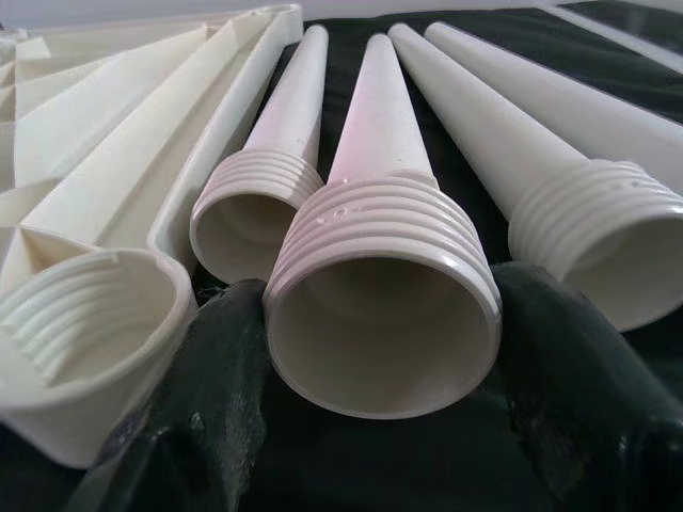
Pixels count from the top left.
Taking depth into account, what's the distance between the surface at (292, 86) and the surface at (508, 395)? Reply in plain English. roughly 20.8 cm
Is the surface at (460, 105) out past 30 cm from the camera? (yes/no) No.
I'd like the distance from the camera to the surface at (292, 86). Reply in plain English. Looks like 24.1 cm.
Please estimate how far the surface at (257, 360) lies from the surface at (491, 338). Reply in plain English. Close to 4.3 cm.
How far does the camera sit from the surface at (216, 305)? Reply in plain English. 7.8 cm from the camera.
